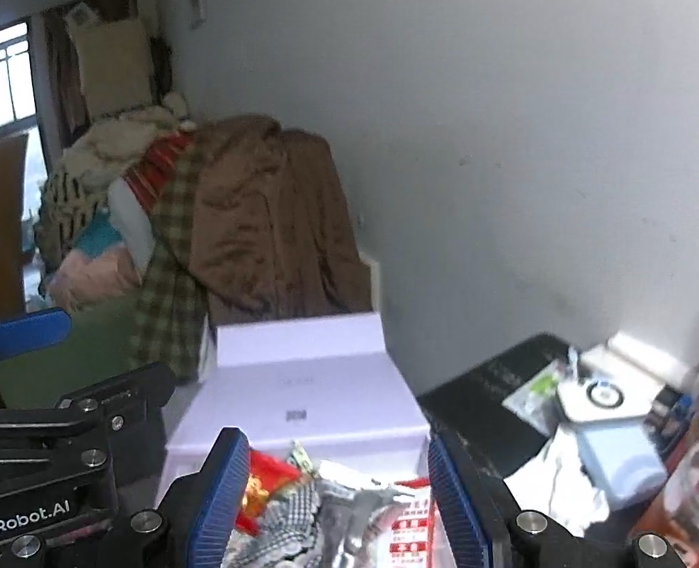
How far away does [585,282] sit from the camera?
500 millimetres

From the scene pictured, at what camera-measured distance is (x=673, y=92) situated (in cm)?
32.2

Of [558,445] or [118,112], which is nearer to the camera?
[558,445]

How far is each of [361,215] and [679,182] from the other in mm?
681

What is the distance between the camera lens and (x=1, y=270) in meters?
0.892

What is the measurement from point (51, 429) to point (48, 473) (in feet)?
0.056

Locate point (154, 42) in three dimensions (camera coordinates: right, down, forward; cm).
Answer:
(-130.1, -167.8, 237.2)

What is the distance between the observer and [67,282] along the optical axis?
101.8 cm

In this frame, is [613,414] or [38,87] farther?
[38,87]

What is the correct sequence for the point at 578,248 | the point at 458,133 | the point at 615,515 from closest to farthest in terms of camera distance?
the point at 615,515 → the point at 578,248 → the point at 458,133

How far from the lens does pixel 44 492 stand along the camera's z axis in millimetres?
76

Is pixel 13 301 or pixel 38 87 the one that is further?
pixel 38 87

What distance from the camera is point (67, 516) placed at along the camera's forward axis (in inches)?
3.19

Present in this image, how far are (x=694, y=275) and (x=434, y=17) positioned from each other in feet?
1.715

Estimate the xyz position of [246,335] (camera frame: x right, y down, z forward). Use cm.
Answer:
(-13.8, 6.7, 55.7)

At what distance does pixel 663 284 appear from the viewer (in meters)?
0.398

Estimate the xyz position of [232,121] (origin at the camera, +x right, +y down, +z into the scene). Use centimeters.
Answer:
(-23.0, -32.7, 79.0)

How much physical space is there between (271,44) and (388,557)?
4.053ft

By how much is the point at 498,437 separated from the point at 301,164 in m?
0.636

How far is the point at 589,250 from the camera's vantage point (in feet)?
1.590

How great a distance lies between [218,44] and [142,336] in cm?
134.5

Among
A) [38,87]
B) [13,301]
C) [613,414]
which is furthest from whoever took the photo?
[38,87]

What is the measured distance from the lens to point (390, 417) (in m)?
0.358
